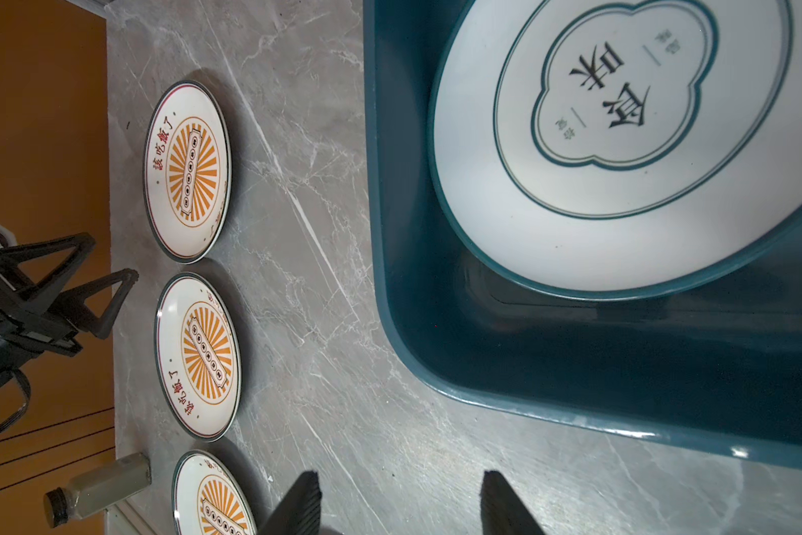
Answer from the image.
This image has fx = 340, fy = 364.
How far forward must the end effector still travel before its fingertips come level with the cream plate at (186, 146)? 360 mm.
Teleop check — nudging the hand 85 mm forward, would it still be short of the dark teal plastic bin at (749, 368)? Nope.
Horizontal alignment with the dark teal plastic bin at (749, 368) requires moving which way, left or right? Right.
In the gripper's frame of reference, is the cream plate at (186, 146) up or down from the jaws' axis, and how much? Up by 53 mm.
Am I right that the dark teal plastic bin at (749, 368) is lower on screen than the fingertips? Nope.
